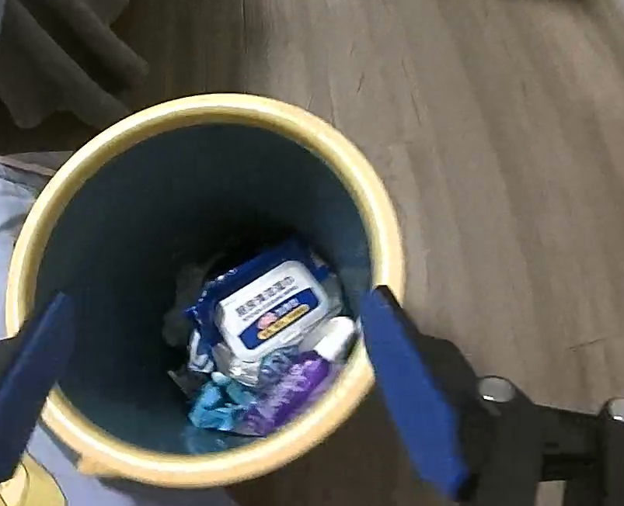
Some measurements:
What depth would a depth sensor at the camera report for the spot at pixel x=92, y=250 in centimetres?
35.3cm
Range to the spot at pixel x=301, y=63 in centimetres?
67.1cm
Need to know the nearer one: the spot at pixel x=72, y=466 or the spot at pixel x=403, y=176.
the spot at pixel x=72, y=466
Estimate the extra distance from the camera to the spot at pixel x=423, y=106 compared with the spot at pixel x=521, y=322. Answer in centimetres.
11.8cm
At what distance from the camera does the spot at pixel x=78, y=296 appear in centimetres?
34.1cm
